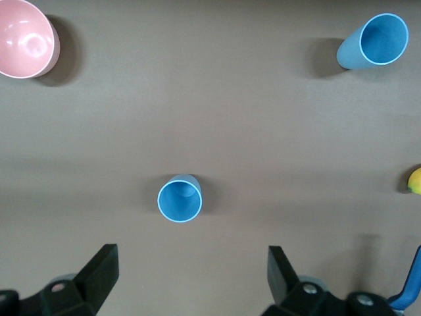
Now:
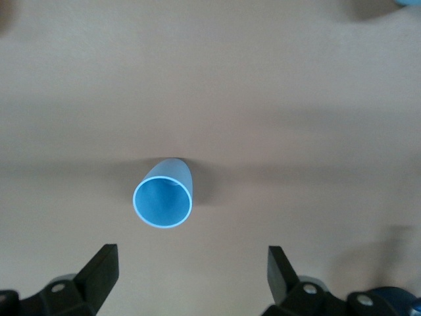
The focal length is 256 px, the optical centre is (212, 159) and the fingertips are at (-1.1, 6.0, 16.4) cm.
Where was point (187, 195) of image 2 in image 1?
[199, 196]
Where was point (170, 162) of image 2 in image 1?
[184, 175]
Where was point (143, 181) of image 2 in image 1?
[166, 183]
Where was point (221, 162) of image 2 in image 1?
[223, 178]
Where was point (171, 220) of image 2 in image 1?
[185, 216]
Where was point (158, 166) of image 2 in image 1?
[177, 176]
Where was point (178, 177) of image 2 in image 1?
[192, 182]
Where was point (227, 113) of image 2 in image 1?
[228, 140]
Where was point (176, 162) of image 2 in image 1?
[189, 176]
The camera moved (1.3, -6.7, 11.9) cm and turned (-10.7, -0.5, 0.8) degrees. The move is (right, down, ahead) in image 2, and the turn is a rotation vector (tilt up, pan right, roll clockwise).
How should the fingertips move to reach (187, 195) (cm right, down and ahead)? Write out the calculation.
In image 1: (199, 196)
Lens distortion: small
Corrected for the turn = (199, 196) rotated by (10.7, 0.5, -0.8) degrees = (202, 148)
Shift in y = 148 − 195 = -47 px
Pixels from centre = 148 − 159 = -11 px
Depth = (focal length × move down − pixels from centre × move ahead) ÷ shift = (256 × (-6.7) − (-11) × 11.9) ÷ (-47) = (-1715.2 − (-130.9)) ÷ (-47) = -1584.3 ÷ (-47) = 33.7 cm
Right of the camera = (x − centre x) × depth ÷ focal length = (187 − 212) × 33.7 ÷ 256 = -3.3 cm
Down from the camera = (y − centre y) × depth ÷ focal length = (195 − 159) × 33.7 ÷ 256 = 4.7 cm
Offset = (right, down, depth) − fingertips = (-3.3, 4.7, 33.7) − (-1.1, 6.0, 16.4) = (-2.2, -1.3, 17.3) cm
Between the fingers? no
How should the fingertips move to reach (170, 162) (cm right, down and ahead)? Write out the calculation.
In image 1: (184, 175)
Lens distortion: small
Corrected for the turn = (184, 175) rotated by (10.7, 0.5, -0.8) degrees = (186, 127)
Shift in y = 127 − 162 = -35 px
Pixels from centre = 127 − 159 = -32 px
Depth = (focal length × move down − pixels from centre × move ahead) ÷ shift = (256 × (-6.7) − (-32) × 11.9) ÷ (-35) = (-1715.2 − (-380.8)) ÷ (-35) = -1334.4 ÷ (-35) = 38.1 cm
Right of the camera = (x − centre x) × depth ÷ focal length = (170 − 212) × 38.1 ÷ 256 = -6.3 cm
Down from the camera = (y − centre y) × depth ÷ focal length = (162 − 159) × 38.1 ÷ 256 = 0.4 cm
Offset = (right, down, depth) − fingertips = (-6.3, 0.4, 38.1) − (-1.1, 6.0, 16.4) = (-5.2, -5.6, 21.7) cm
Between the fingers? no
